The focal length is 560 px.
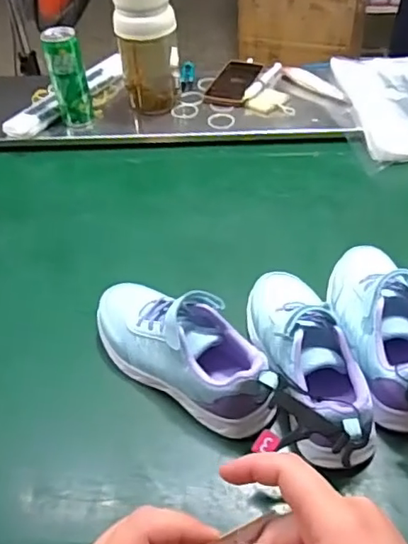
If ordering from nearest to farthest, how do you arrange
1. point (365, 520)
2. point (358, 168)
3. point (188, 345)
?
point (365, 520) → point (188, 345) → point (358, 168)

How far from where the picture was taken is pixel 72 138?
990 millimetres

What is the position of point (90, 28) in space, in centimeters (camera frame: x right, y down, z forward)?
(-31.8, -68.1, 164.4)

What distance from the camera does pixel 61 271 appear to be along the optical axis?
0.77 meters

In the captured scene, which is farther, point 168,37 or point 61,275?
point 168,37

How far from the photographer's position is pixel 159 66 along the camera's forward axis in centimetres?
94.8

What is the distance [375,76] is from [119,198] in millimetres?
513

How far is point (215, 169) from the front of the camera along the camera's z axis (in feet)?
3.00

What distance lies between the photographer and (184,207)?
33.76 inches

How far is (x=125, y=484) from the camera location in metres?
0.53

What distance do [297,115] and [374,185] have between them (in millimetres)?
203

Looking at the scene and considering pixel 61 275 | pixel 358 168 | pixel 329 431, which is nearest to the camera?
pixel 329 431

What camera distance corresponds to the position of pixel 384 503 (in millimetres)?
491

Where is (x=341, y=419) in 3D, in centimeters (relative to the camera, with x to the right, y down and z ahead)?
(11.8, 12.7, 47.5)

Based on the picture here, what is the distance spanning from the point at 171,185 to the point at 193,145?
0.347 feet

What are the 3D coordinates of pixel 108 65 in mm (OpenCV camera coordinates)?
(-179, -385, 1090)

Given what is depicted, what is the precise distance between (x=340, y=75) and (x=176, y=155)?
1.119ft

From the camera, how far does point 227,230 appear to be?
2.651ft

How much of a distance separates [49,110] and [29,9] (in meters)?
0.58

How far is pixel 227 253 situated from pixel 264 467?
521 millimetres

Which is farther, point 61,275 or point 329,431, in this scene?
point 61,275

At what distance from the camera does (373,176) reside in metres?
0.84

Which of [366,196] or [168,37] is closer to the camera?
[366,196]
